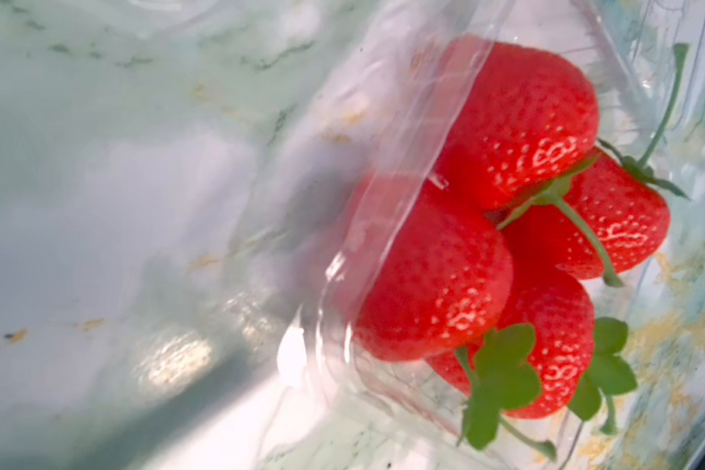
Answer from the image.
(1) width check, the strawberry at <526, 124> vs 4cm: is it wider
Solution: No.
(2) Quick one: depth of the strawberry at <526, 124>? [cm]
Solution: 11.7cm.
